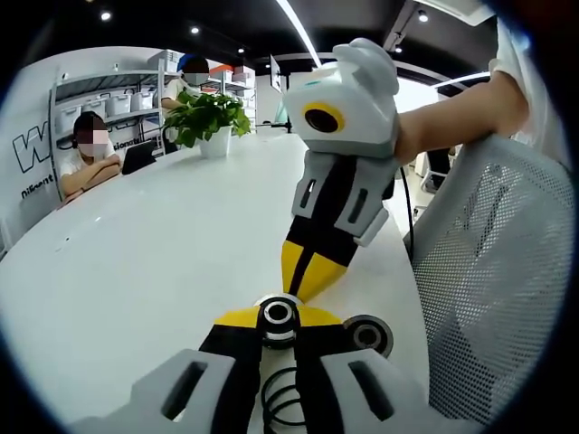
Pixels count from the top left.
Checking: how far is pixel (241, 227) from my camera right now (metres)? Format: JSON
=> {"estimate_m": 0.257}
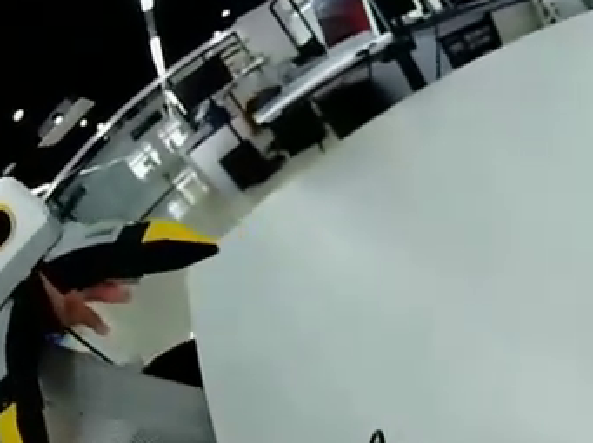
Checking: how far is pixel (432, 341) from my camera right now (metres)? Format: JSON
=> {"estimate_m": 0.180}
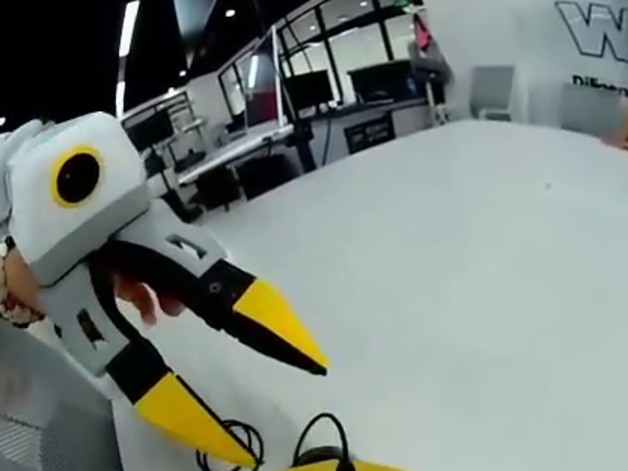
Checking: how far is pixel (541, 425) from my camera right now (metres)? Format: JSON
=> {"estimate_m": 0.118}
